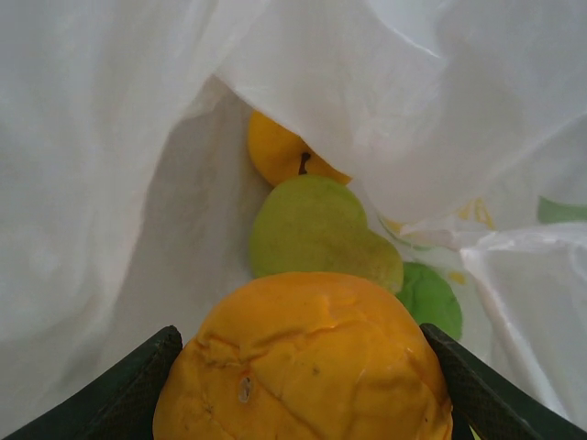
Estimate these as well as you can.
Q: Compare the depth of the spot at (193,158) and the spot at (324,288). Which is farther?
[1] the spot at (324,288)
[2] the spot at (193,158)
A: 2
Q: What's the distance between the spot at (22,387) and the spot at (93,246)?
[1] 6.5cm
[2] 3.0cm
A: 1
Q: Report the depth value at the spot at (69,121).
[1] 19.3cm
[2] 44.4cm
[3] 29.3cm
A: 1
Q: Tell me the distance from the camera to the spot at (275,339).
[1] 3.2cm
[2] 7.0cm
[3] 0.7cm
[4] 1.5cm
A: 2
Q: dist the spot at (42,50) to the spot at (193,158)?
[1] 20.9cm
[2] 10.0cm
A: 2
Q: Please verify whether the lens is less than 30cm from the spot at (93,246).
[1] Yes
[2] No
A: 1
